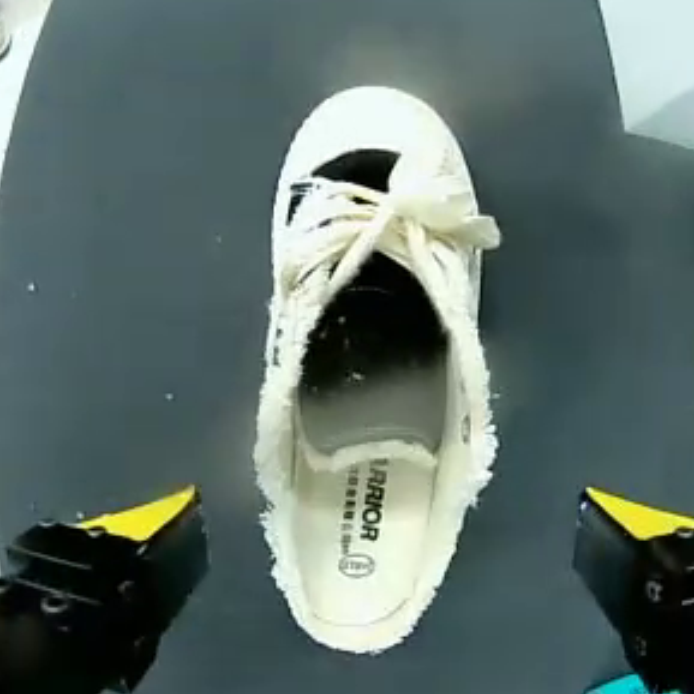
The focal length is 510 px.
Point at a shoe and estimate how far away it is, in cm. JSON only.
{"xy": [407, 327], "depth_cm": 18.7}
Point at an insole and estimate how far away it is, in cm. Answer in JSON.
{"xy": [359, 519], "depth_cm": 22.2}
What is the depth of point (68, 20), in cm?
22.6
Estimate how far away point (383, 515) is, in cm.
22.5
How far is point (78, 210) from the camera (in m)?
0.226
